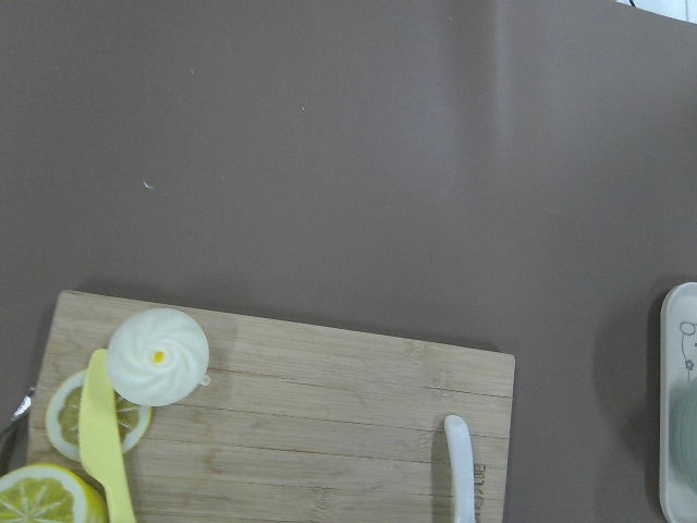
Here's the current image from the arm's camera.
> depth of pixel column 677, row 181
496 millimetres
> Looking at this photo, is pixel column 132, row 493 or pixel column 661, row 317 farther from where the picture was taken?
pixel column 661, row 317
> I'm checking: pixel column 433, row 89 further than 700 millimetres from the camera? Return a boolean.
false
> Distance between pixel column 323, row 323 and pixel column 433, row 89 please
220 millimetres
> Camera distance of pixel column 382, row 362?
371 millimetres
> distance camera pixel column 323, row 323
378 millimetres
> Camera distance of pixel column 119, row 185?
351 millimetres
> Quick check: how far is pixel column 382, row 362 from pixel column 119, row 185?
224 millimetres
